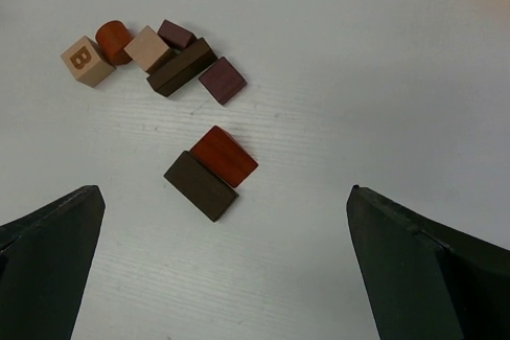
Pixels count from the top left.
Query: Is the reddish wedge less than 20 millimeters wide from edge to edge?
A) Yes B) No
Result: B
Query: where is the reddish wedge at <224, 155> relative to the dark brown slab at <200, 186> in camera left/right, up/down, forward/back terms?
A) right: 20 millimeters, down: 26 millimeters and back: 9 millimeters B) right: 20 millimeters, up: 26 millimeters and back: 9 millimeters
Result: B
